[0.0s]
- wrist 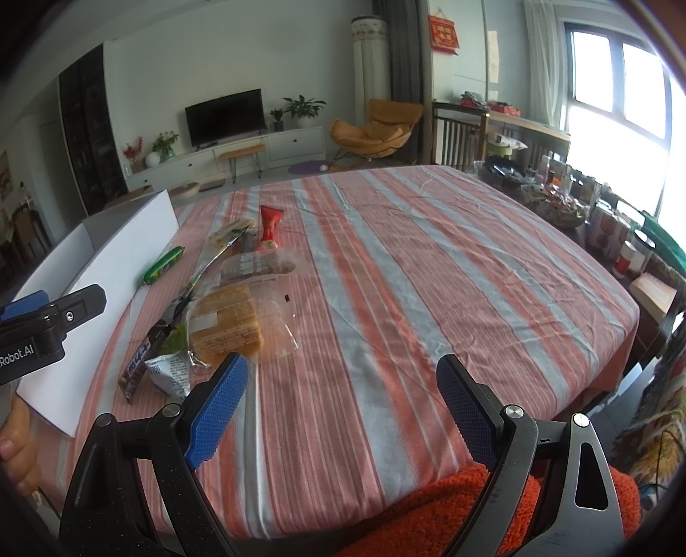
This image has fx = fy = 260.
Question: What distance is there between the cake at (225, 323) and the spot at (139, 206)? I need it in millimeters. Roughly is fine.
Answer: 377 millimeters

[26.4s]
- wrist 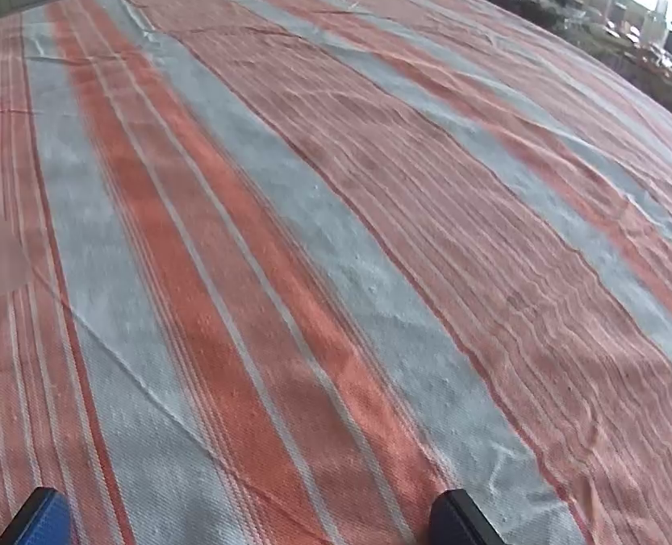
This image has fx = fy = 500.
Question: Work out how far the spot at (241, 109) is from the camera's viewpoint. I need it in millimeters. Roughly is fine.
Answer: 249 millimeters

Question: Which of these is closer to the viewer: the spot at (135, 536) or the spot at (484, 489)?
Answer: the spot at (135, 536)

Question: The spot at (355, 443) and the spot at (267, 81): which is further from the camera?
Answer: the spot at (267, 81)

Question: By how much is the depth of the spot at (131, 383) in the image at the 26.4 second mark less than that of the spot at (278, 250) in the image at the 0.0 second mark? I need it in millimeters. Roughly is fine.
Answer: 224 millimeters

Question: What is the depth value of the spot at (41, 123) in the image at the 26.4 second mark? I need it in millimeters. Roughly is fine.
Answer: 231 millimeters

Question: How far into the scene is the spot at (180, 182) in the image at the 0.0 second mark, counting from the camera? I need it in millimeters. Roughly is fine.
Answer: 2467 millimeters

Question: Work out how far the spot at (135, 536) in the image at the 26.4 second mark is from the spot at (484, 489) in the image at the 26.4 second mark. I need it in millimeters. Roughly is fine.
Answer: 92 millimeters

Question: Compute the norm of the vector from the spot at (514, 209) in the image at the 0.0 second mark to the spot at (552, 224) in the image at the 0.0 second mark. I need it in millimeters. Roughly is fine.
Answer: 226 millimeters

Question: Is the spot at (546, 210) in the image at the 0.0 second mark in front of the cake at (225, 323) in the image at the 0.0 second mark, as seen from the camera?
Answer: no

